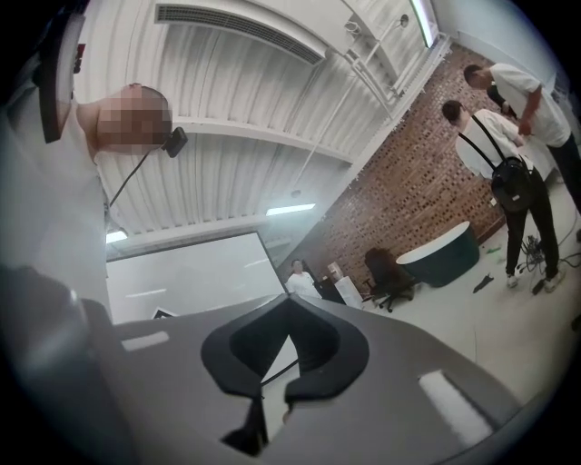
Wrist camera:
**What's the range from the camera to the point at 175,163?**
1.17 m

**Give the depth of the point at 245,212 relative to the camera.**
2.54 m

**Order the point at 220,179 and the point at 290,162 by distance to the camera: which is closest?**
The point at 220,179

**Determine whether the point at 293,251 or the point at 300,197 is closer to the camera.**
The point at 300,197

**Please give distance of the point at 245,212 from the point at 220,179.**
0.93 m

**I need to know if the point at 405,152 is closer than 3.6 m to the camera. Return a boolean.**
True

